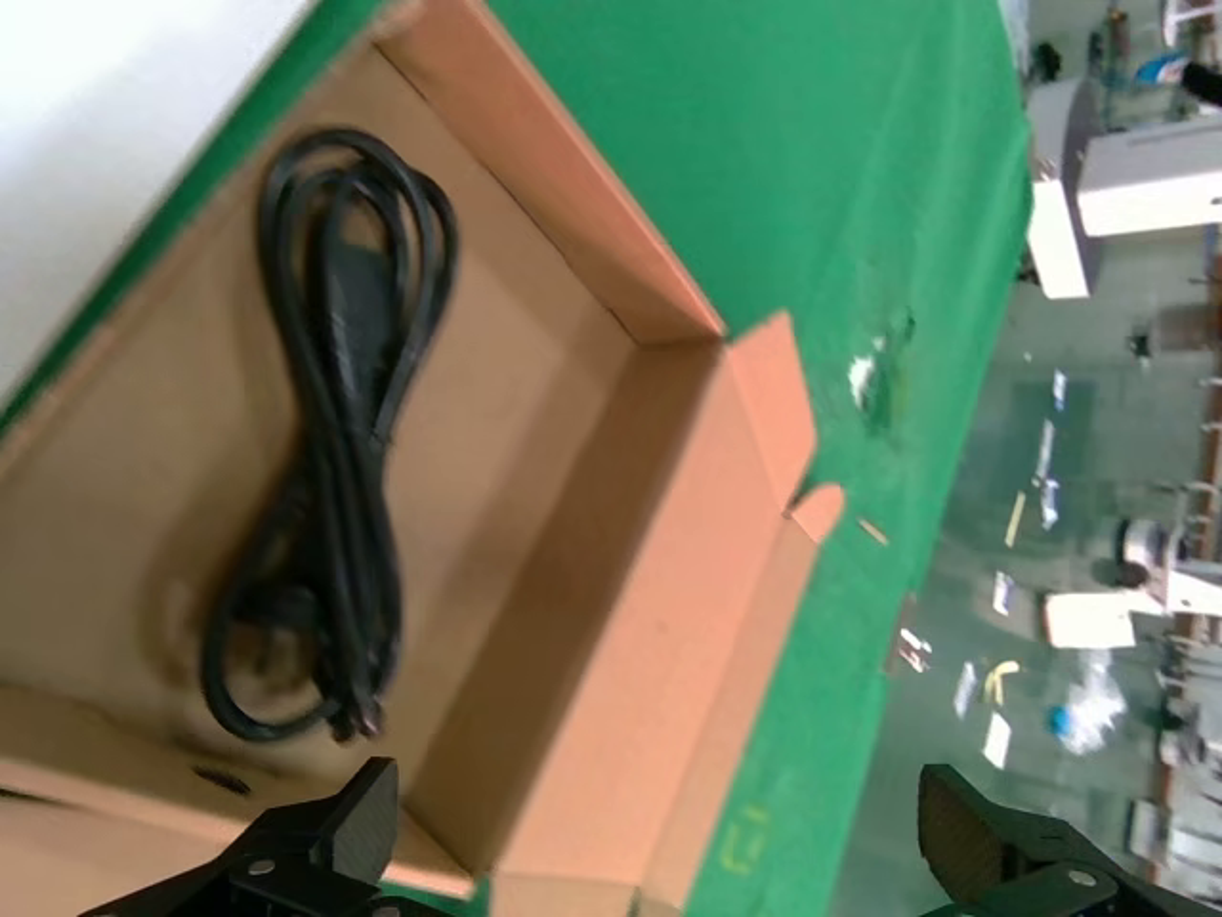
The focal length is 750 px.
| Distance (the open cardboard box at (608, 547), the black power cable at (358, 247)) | 0.15 m |
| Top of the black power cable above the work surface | 0.05 m |
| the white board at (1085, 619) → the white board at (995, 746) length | 0.82 m |
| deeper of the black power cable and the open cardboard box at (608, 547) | the open cardboard box |
